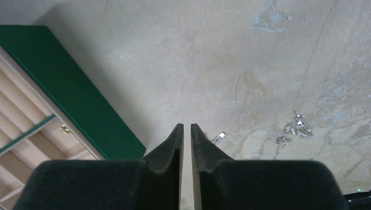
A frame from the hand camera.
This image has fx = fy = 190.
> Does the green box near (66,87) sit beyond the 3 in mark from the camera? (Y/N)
Y
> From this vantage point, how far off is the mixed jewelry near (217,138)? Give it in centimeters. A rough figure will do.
About 23 cm
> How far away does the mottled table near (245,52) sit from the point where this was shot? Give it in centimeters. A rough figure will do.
About 19 cm
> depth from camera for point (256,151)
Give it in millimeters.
About 233 mm
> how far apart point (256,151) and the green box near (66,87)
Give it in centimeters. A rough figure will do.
About 22 cm
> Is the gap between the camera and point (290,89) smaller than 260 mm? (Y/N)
Y
